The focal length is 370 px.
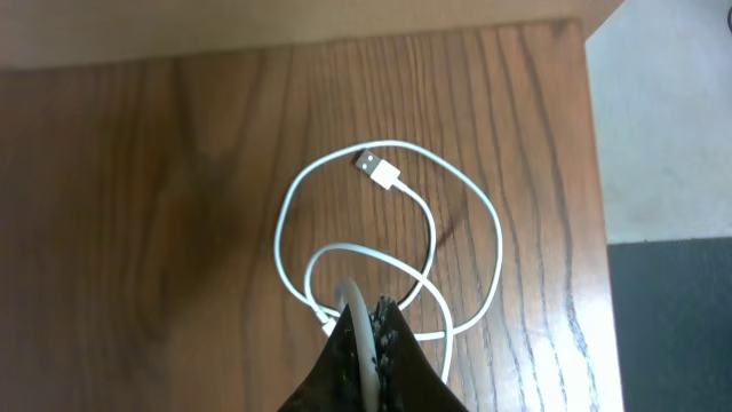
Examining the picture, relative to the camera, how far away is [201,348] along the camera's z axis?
230 millimetres

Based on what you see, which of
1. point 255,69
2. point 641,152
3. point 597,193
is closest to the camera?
point 597,193

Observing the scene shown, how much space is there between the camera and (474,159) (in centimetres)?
22.5

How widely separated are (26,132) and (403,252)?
272 mm

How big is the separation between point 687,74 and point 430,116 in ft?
3.870

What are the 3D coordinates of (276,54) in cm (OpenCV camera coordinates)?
(-5.7, -9.9, 24.4)

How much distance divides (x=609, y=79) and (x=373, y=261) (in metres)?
1.106

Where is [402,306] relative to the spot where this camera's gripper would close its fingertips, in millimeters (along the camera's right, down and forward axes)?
(24, 25, 124)

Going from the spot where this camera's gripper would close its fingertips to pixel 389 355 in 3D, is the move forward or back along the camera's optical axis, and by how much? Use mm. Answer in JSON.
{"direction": "back", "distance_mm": 27}

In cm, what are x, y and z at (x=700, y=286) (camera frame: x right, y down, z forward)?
(87.2, 21.2, 94.9)

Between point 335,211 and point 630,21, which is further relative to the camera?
point 630,21

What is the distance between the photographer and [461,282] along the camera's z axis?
0.219 metres

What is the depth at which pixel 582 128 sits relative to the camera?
22.1 cm

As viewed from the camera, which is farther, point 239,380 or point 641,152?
point 641,152

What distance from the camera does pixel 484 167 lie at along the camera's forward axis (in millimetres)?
224

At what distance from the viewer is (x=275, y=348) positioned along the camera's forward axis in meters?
0.225

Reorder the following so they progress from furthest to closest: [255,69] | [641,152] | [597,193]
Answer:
1. [641,152]
2. [255,69]
3. [597,193]

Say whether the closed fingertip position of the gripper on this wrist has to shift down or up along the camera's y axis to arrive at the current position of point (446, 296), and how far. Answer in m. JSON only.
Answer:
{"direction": "down", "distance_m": 0.020}

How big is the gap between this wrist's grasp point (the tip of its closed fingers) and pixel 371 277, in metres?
0.130

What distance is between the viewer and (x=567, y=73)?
0.225m

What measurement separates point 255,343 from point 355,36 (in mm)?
203

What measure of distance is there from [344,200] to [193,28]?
0.138 meters

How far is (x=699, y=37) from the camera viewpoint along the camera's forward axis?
100.9 cm

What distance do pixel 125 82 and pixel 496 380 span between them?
30.5 centimetres

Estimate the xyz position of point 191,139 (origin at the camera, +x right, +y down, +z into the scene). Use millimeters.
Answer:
(-113, -43, 244)

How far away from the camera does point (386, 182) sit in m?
0.227
